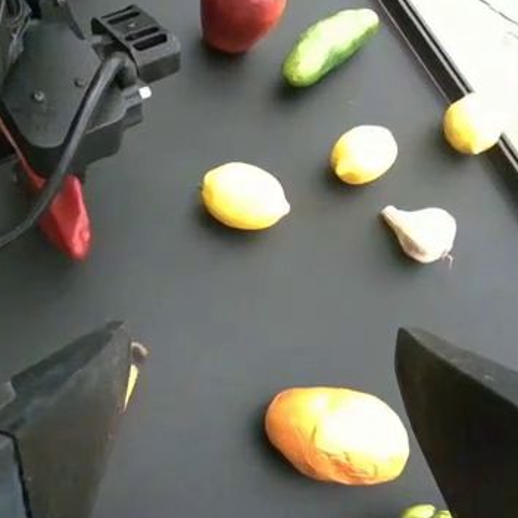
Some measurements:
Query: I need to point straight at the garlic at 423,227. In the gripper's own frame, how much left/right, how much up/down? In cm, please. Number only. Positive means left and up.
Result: (-16.0, -6.2)
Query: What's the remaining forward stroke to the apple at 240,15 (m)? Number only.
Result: 0.386
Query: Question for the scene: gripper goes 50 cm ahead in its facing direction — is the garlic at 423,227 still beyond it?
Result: no
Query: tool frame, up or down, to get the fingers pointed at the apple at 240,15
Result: up
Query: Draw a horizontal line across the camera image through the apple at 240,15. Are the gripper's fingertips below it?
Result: yes
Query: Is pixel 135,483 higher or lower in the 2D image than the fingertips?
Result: lower
